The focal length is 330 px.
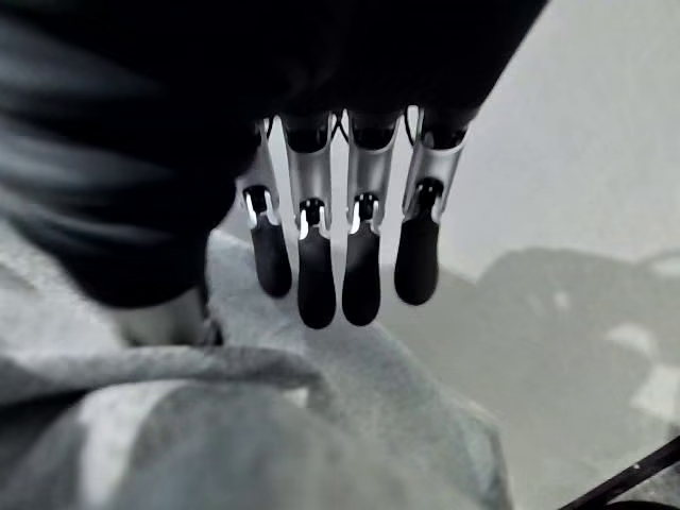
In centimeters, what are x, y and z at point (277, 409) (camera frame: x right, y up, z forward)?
(-1.6, -4.7, 11.3)

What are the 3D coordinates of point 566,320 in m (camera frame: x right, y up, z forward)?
(0.230, -0.047, 0.319)

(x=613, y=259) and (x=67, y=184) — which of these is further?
(x=613, y=259)

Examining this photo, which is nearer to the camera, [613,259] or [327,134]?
[327,134]

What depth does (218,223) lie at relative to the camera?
82 millimetres

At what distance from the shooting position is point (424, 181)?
0.123 meters

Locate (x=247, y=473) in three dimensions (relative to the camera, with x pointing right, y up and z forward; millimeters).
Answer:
(-21, -56, 94)

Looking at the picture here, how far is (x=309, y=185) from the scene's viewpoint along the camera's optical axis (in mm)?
140

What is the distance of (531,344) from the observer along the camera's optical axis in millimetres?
340

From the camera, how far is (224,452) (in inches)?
3.73

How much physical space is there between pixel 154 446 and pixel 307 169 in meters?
0.109

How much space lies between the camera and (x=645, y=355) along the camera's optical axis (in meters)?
0.311

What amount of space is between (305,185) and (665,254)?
0.318 meters

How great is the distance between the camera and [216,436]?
100 mm

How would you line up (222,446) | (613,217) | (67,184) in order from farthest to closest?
1. (613,217)
2. (222,446)
3. (67,184)

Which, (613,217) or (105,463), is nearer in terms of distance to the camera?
(105,463)

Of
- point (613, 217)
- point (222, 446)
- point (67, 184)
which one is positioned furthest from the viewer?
point (613, 217)

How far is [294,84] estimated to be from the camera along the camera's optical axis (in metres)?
0.060

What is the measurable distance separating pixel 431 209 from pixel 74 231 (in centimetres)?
11.2

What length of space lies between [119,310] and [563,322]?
1.198 feet

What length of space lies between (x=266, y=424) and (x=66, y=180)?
84mm

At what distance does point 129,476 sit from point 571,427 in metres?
0.439

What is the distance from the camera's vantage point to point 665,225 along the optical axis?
0.869 feet
